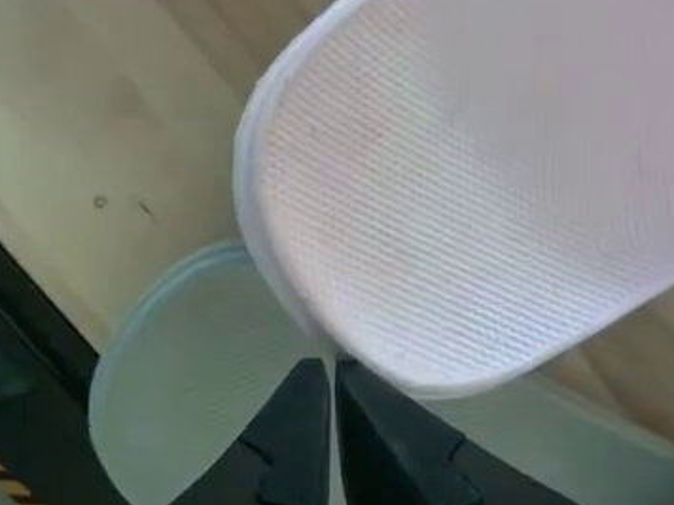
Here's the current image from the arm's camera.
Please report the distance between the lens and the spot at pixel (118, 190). 5.9 in
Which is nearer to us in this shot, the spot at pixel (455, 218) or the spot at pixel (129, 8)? the spot at pixel (455, 218)
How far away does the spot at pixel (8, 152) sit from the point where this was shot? 5.8 in
